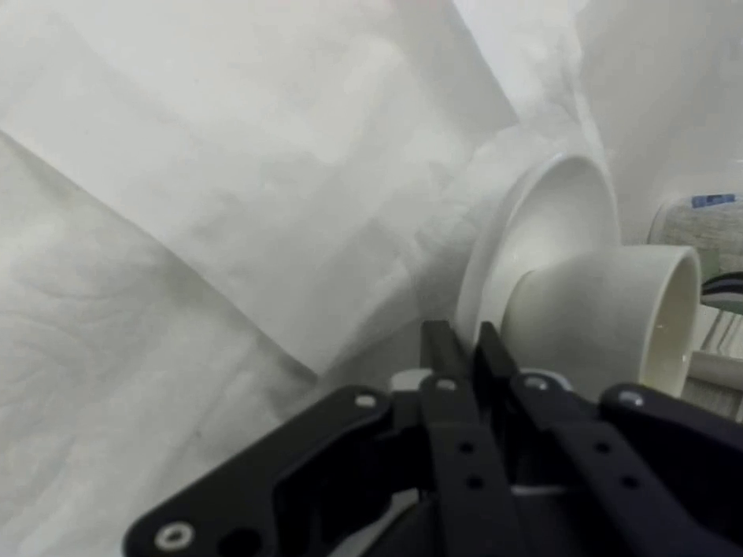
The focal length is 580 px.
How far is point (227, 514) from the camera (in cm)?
8.9
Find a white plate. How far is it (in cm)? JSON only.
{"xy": [554, 221], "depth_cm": 20.6}
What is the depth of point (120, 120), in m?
0.128
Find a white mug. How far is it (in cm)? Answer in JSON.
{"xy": [600, 315], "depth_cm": 17.1}
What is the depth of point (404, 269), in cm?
19.5
